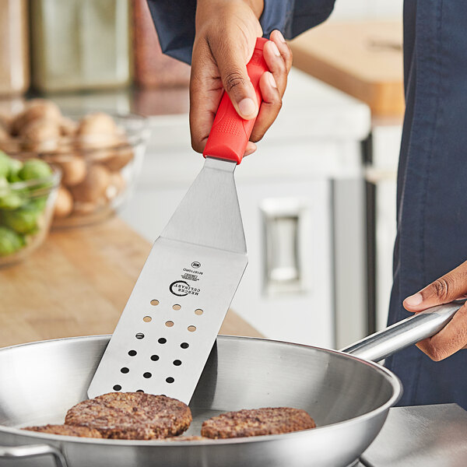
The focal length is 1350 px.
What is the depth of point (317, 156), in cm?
233.7
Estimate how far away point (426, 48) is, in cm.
135.8
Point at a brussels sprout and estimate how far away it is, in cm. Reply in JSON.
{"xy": [34, 170], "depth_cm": 175.0}
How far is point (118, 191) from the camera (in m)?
1.956
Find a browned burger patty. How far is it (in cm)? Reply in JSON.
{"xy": [131, 416], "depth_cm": 99.5}
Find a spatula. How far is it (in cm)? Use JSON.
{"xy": [184, 275], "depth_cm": 110.9}
